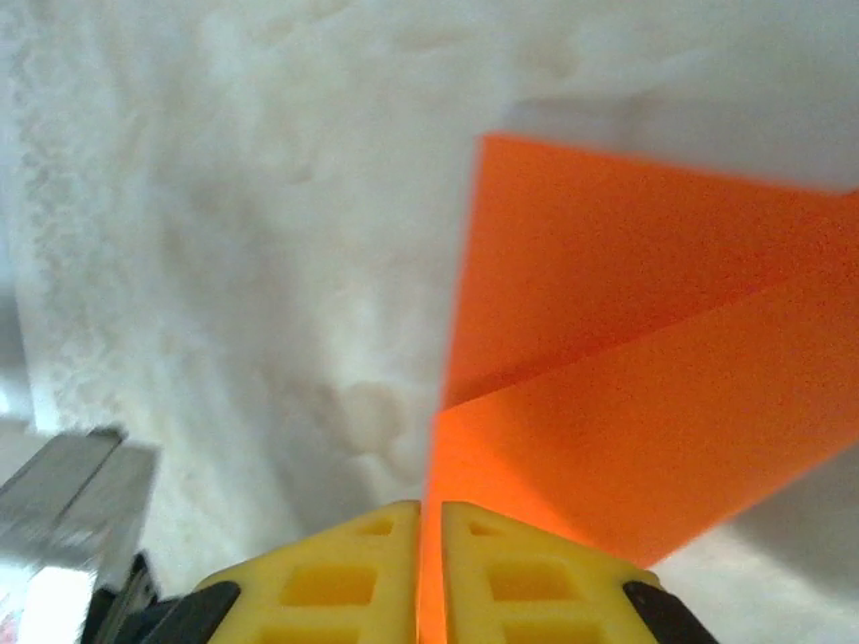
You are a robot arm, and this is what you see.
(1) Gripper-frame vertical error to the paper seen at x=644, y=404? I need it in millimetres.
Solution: up 20 mm
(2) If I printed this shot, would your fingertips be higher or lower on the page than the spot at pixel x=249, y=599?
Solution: higher
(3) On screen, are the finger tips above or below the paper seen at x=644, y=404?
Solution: below
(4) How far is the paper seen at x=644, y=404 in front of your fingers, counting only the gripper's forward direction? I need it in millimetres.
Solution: 8 mm
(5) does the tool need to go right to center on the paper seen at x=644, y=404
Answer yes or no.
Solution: yes
